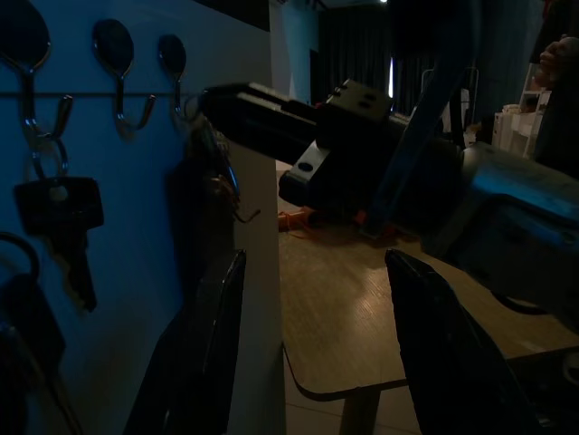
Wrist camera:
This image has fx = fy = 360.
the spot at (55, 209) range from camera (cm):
11.7
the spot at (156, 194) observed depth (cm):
17.9
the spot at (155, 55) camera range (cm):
17.1
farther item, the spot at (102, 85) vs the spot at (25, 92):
spot at (102, 85)
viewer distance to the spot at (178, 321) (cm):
7.4
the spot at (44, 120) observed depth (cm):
11.6
